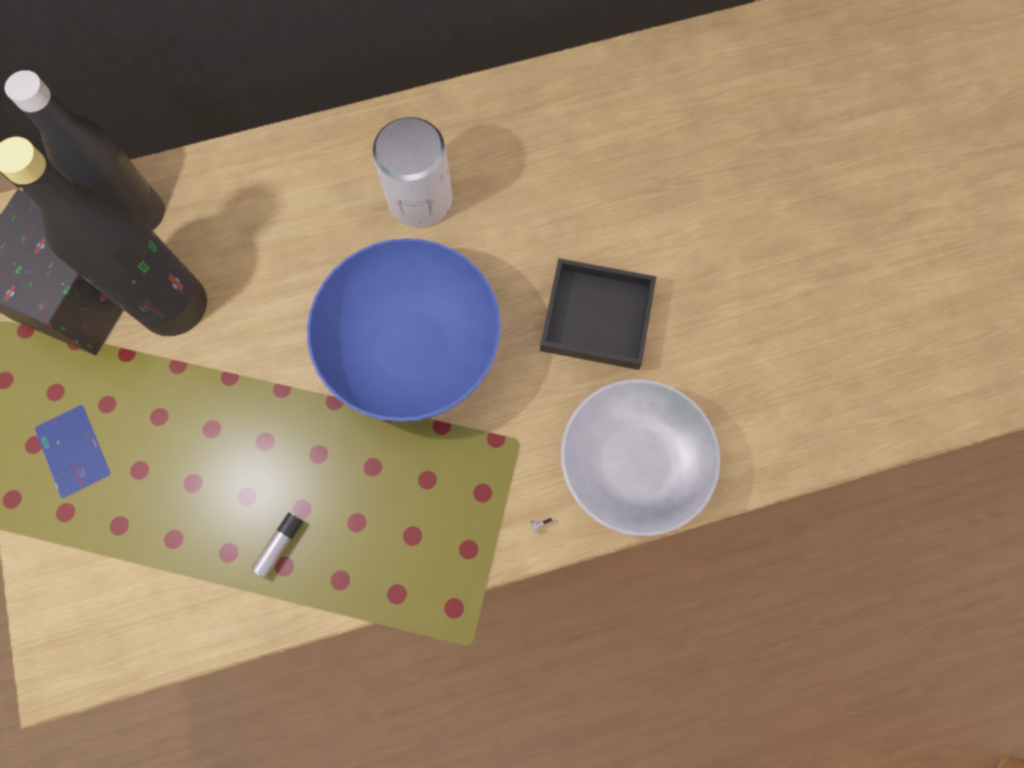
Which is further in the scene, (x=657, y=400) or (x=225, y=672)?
(x=225, y=672)

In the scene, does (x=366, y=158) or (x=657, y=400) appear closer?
(x=657, y=400)

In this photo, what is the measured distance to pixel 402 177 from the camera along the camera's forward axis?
32.81 inches

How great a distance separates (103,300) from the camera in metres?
0.869

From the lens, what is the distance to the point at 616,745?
1.518 meters

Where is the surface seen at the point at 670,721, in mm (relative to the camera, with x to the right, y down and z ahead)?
(293, 623, 1529)

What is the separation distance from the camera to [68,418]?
874 millimetres

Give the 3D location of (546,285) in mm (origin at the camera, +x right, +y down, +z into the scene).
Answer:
(38, -109, 916)

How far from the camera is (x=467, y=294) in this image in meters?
0.885

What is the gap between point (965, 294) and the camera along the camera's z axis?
2.985 feet

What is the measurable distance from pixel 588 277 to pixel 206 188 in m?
0.451

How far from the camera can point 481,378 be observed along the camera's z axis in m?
0.817

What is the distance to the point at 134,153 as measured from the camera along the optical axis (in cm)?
113.3

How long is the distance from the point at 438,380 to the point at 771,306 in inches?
14.66

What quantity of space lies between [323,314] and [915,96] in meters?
0.735

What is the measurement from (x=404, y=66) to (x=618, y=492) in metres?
0.660

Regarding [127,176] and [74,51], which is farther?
[74,51]

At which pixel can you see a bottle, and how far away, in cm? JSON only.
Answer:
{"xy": [83, 148], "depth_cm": 79.1}
